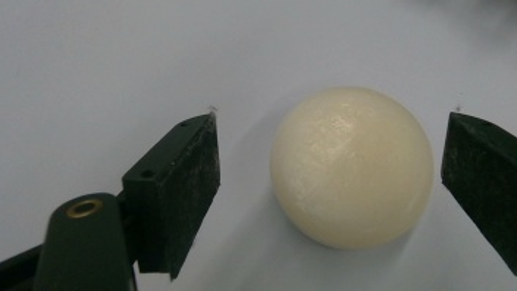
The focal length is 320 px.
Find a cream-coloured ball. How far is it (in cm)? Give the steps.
Position in the image: (353, 165)
Endpoints: (352, 87), (352, 247)
Size in pixels = 247 − 87 = 160 px
Actual size ≈ 6.5 cm
Depth = focal length × actual size / size in pixels = 320 × 6.5 / 160 = 13.0 cm
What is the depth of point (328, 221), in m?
0.115
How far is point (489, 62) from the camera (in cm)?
19.3
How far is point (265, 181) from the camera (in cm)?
15.4
